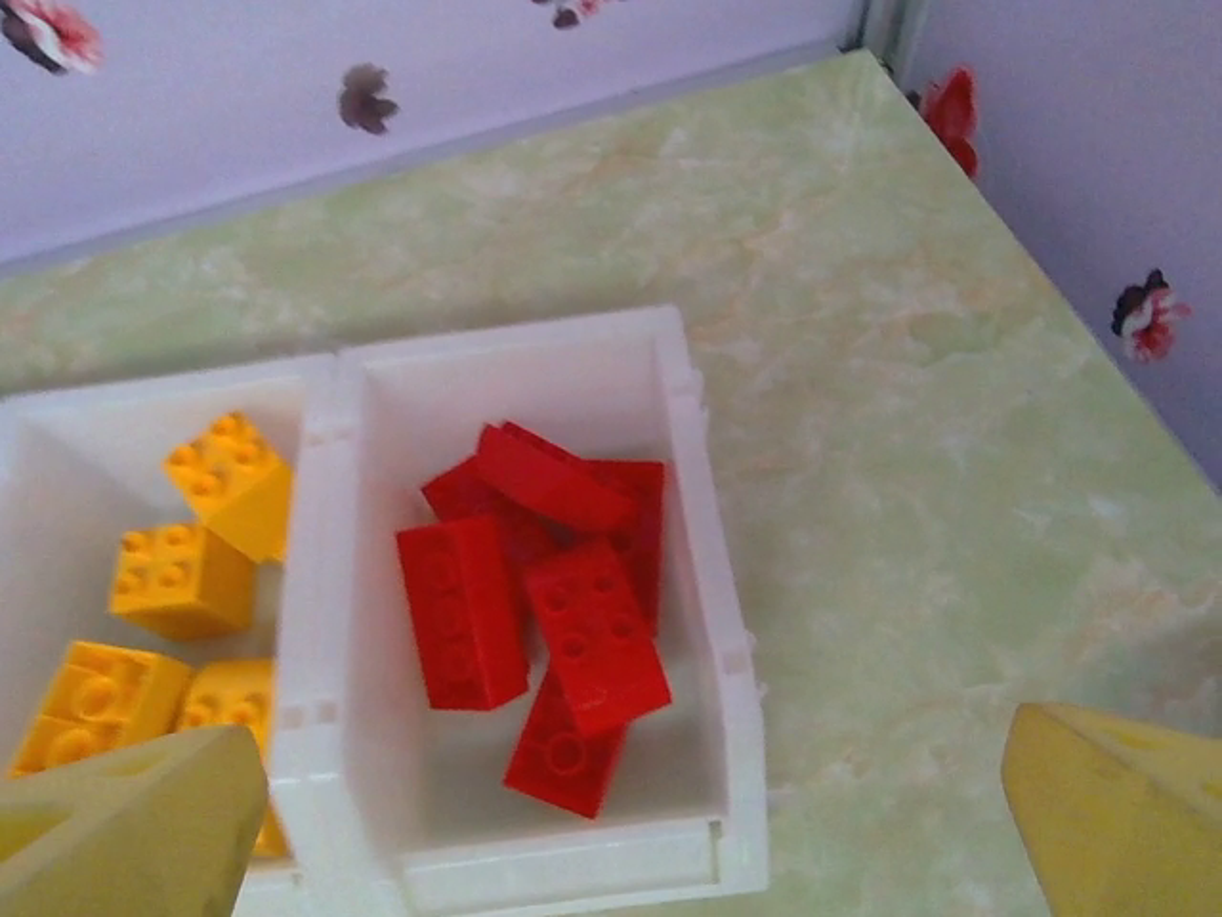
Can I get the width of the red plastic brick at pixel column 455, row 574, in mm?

Roughly 37 mm.

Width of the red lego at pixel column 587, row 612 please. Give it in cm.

Roughly 3.2 cm.

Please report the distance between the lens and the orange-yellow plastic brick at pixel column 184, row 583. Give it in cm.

Roughly 26.1 cm.

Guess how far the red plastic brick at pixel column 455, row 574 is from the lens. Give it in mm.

Roughly 252 mm.

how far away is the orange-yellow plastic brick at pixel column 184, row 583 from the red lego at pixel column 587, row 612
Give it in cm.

Roughly 14.5 cm.

